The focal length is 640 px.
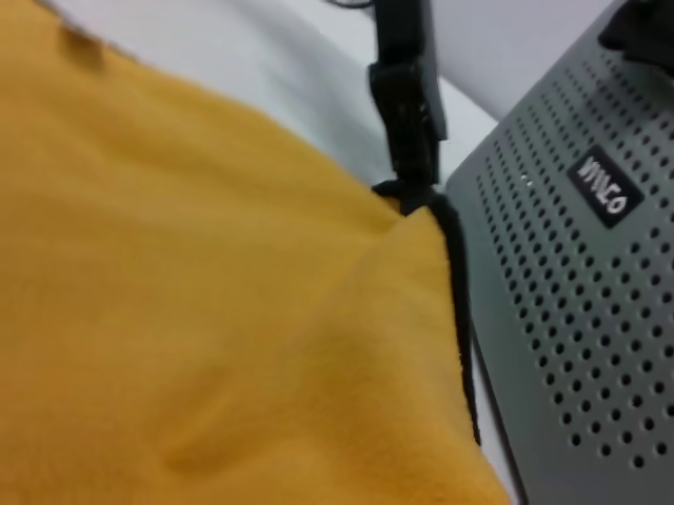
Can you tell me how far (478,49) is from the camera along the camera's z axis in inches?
30.26

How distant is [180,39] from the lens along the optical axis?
1.322ft

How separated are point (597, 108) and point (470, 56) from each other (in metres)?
0.465

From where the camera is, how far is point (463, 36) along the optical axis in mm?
759

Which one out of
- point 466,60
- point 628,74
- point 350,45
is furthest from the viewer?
point 466,60

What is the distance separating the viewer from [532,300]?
0.317m

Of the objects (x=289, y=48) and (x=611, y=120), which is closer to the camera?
(x=611, y=120)

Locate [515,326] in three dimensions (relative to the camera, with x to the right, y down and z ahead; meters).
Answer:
(0.086, 0.036, 0.320)

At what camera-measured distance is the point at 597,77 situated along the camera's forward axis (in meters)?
0.352

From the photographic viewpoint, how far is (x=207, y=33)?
0.438 m

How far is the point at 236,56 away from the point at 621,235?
0.941ft

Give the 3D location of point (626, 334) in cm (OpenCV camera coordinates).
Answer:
(11.4, 3.2, 26.1)

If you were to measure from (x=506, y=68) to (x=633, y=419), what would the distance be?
24.46 inches

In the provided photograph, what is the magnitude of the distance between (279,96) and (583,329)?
0.271m

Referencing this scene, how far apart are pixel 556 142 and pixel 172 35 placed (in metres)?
0.241

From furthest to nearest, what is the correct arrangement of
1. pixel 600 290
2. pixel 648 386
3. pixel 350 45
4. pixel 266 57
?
1. pixel 350 45
2. pixel 266 57
3. pixel 600 290
4. pixel 648 386

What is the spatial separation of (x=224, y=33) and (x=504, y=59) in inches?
16.94

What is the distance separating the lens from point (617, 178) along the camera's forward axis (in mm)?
302

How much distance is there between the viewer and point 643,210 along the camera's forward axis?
0.280 meters

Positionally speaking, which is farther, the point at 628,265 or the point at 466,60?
the point at 466,60

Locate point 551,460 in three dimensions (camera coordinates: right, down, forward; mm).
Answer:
(86, 85, 266)

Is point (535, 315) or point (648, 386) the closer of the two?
point (648, 386)

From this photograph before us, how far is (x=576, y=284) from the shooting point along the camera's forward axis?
0.296 metres
